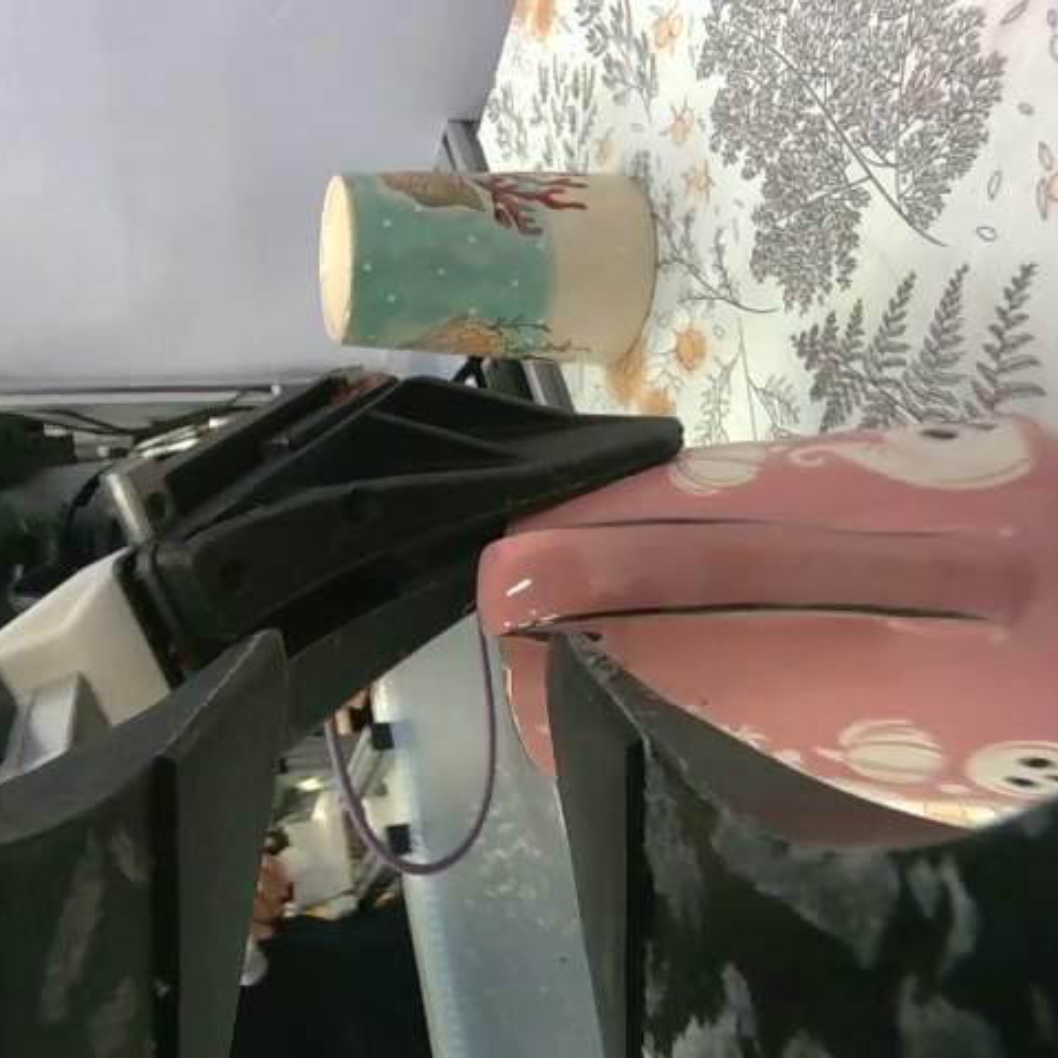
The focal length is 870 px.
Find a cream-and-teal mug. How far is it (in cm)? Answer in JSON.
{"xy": [523, 265], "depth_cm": 37.4}
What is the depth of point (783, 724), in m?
0.177
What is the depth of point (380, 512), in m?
0.198
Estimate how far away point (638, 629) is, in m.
0.179
